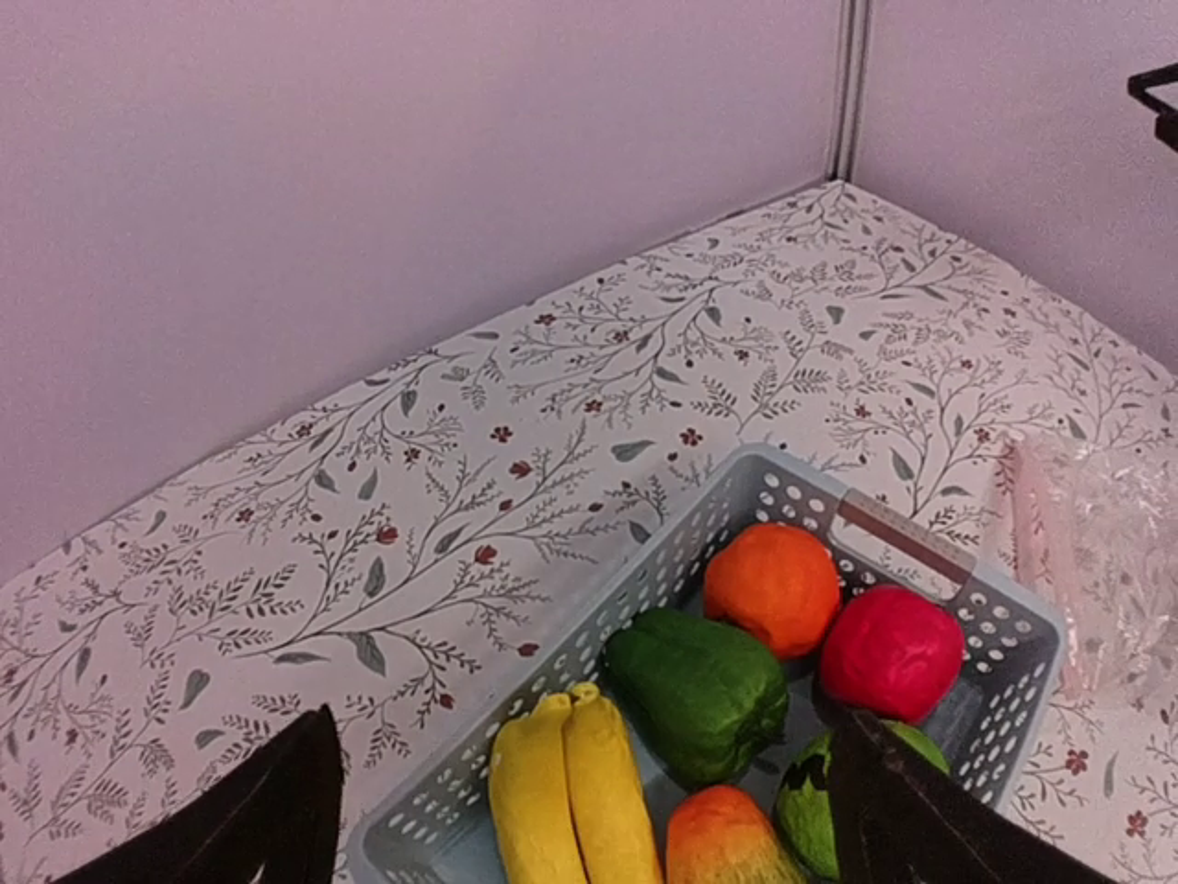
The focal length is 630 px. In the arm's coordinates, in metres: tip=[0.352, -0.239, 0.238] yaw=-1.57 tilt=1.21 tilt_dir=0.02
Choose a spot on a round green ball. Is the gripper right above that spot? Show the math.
Round green ball: at (803, 809)
Spot straight below the gripper: (611, 858)
Error right in the picture ≈ 0.083 m
Error up in the picture ≈ 0.012 m
Picture right, in the arm's axes = (cos(yaw), sin(yaw)) = (cos(-1.57), sin(-1.57)) = (0.001, -1.000)
Picture up, in the arm's axes = (-sin(yaw), cos(yaw)) = (1.000, 0.001)
Move = error right × picture right + error up × picture up = 0.083 × (0.001, -1.000) + 0.012 × (1.000, 0.001) = (0.012, -0.083) m
New position = tip + move = (0.352, -0.239) + (0.012, -0.083) = (0.364, -0.322) m
Length of the move = √(0.012² + (-0.083)²) = 0.084 m
Lined up (within 0.02 m)? 0.084 ≥ 0.02, so no
